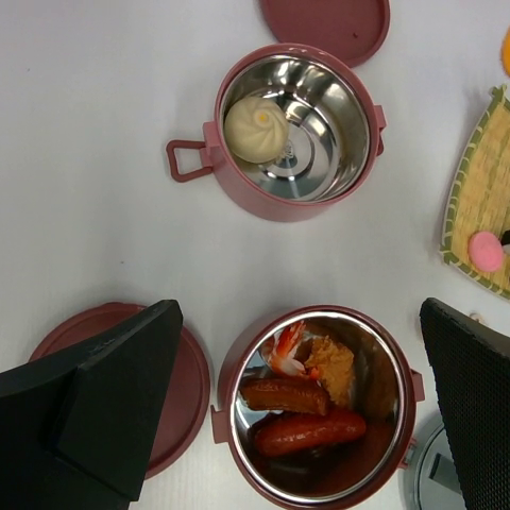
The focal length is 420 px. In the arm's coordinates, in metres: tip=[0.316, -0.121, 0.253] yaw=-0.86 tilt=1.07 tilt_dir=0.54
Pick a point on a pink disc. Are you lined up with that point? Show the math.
Pink disc: at (486, 252)
Spot straight below the gripper: (222, 321)
Gap right in the picture ≈ 0.276 m
Gap up in the picture ≈ 0.072 m
Picture right, in the arm's axes = (cos(yaw), sin(yaw)) = (cos(-0.86), sin(-0.86)) = (0.652, -0.758)
Picture up, in the arm's axes = (-sin(yaw), cos(yaw)) = (0.758, 0.652)
Move = gap right · picture right + gap up · picture up = 0.276 · (0.652, -0.758) + 0.072 · (0.758, 0.652) = (0.235, -0.162) m
Goal = tip + move = (0.316, -0.121) + (0.235, -0.162) = (0.551, -0.283) m
Length of the move = √(0.235² + (-0.162)²) = 0.285 m
Lined up (within 0.02 m)? 0.285 ≥ 0.02, so no
